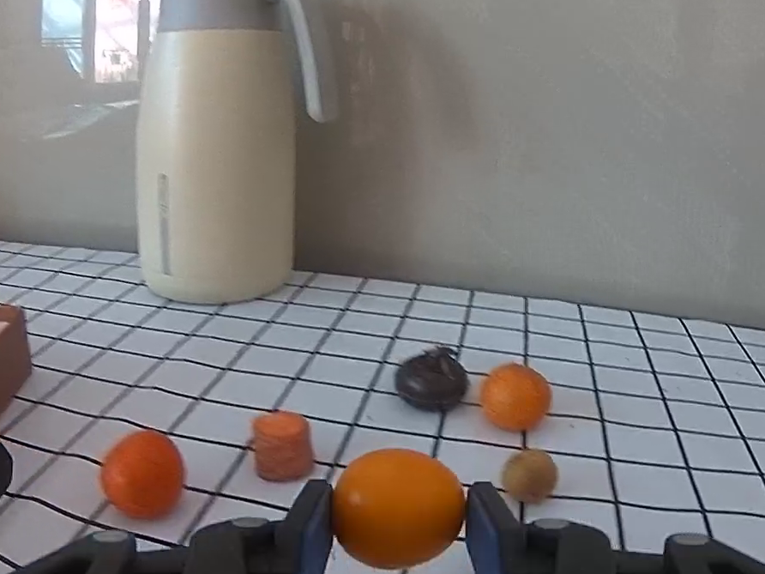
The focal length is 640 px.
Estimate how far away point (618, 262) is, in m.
0.565
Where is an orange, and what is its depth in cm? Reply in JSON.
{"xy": [400, 507], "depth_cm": 13.3}
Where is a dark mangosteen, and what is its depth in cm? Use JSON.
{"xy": [431, 378], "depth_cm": 36.8}
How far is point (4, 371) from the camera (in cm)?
33.3
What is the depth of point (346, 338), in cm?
46.2
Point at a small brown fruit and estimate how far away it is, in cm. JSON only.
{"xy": [530, 473], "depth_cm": 28.9}
